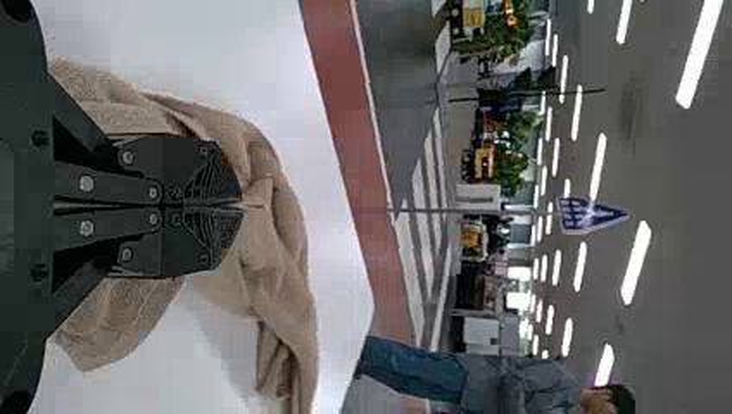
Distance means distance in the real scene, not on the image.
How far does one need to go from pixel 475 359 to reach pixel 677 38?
3750 mm

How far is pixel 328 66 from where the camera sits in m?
2.46

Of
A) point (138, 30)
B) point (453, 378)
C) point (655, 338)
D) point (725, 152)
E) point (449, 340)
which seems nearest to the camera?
point (138, 30)

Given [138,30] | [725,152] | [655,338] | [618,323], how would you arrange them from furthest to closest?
[618,323], [655,338], [725,152], [138,30]

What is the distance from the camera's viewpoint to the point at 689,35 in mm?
3421

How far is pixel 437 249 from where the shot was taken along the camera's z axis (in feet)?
21.99

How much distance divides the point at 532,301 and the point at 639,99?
5.80 metres

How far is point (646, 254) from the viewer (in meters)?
4.34

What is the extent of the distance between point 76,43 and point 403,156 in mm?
4139

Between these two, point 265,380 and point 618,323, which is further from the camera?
point 618,323

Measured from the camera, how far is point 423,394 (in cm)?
238.6

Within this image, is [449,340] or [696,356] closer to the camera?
[696,356]

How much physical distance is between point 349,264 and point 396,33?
12.689 feet

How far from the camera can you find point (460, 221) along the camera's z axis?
8.20m

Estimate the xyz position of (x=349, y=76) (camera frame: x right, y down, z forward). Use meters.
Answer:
(-0.125, -0.970, 2.810)

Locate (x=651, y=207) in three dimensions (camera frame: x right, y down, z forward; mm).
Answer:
(3241, 27, 4203)

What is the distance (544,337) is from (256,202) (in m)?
10.11

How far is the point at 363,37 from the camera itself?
120.75 inches

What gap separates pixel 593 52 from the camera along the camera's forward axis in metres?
6.72

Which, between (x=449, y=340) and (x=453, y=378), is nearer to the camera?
(x=453, y=378)

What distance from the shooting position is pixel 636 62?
4682mm

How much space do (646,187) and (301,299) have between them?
5.18 metres

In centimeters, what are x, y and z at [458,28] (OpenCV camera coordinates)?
(200.1, -385.2, 808.3)
